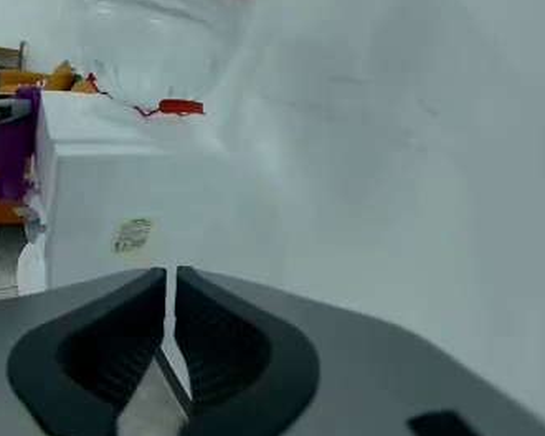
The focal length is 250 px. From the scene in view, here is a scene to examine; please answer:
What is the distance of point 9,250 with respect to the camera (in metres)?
0.752

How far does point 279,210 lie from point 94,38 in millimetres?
407

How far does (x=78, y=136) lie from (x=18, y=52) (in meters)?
2.965

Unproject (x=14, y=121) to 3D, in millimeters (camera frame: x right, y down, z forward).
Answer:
(-373, -124, 218)

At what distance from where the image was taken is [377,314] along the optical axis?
39.2 cm

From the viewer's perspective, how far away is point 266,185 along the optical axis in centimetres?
47.6

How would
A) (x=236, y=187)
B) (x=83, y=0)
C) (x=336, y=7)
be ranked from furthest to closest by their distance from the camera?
(x=236, y=187)
(x=336, y=7)
(x=83, y=0)

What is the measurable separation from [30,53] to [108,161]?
3012 millimetres

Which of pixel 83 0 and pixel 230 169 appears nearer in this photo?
pixel 83 0

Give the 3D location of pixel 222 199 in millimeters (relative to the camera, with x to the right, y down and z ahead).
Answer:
(-81, -30, 411)

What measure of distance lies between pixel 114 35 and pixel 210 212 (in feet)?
1.001

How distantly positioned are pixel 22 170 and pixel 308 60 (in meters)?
0.531

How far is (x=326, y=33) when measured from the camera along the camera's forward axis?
36.0cm

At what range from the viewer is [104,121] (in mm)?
252

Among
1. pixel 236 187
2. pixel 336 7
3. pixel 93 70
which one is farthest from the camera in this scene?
pixel 236 187

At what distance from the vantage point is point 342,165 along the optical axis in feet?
1.292

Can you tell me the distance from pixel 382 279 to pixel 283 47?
41.5 cm

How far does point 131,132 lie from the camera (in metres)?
0.262

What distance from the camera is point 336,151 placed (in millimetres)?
396

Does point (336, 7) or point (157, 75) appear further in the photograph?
point (336, 7)

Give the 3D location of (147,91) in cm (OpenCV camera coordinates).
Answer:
(-16.1, -16.8, 27.7)

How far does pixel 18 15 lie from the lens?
1.056 metres
